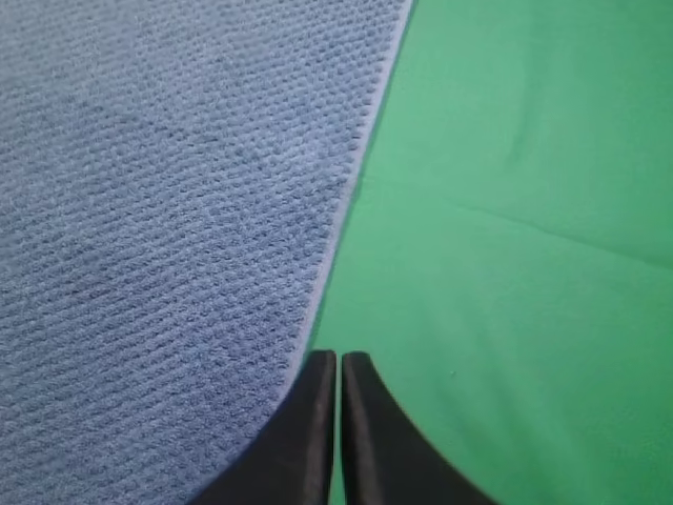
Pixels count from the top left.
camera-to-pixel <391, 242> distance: 13in
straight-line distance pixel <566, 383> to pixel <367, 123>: 8in
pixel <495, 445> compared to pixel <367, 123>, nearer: pixel <495, 445>
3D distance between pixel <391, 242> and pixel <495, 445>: 5in
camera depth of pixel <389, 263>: 13in
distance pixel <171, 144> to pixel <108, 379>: 6in
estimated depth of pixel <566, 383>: 12in
